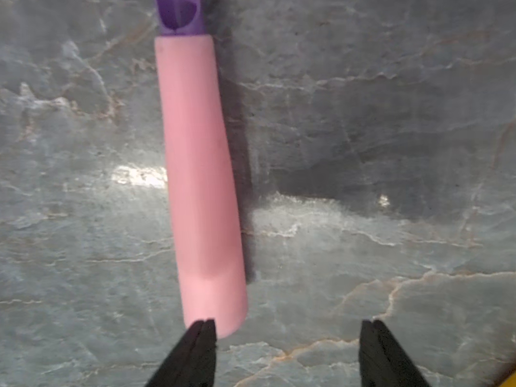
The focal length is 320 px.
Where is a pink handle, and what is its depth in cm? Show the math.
Pixel: (200, 178)
Edge pixels: (183, 36), (219, 337)
Size in pixels = sqrt((219 - 183)**2 + (337 - 36)**2) = 303 px
Physical size ~ 10.1 cm
Depth = focal length * physical size / size in pixels = 320 * 10.1 / 303 = 10.7 cm
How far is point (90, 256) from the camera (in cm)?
14.3
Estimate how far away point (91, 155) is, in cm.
12.6
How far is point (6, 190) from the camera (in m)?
0.134
